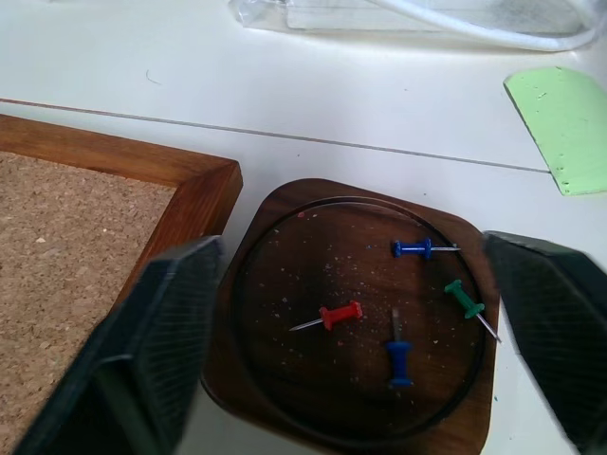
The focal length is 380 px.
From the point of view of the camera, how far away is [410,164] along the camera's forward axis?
0.17m

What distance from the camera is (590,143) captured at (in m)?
0.18

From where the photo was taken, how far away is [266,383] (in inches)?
4.36

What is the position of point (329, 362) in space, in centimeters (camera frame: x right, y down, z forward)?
(0.9, 4.2, 11.5)

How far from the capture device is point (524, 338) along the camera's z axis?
8.3 cm

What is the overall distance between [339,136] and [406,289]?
0.285ft

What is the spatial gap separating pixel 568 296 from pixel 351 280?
0.07 m

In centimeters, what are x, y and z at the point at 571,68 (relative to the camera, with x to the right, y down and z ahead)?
(15.5, -9.0, 21.1)

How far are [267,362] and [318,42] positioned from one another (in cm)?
19.0

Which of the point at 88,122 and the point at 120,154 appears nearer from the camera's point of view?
the point at 120,154

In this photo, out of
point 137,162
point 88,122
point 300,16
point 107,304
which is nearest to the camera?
point 107,304

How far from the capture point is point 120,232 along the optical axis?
0.463 feet

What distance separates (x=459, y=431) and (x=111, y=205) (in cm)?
14.4

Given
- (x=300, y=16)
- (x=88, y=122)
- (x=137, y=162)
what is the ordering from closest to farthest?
(x=137, y=162)
(x=88, y=122)
(x=300, y=16)

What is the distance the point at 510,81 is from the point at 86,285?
22.8 cm

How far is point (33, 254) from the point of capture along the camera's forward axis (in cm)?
13.5

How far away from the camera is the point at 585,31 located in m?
0.22

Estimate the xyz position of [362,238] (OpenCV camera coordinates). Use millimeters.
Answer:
(24, 4, 140)

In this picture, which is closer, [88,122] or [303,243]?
[303,243]

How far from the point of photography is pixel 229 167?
6.18 inches

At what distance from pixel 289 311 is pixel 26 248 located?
0.328ft

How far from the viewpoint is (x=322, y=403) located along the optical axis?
10.9 centimetres

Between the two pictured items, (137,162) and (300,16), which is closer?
(137,162)
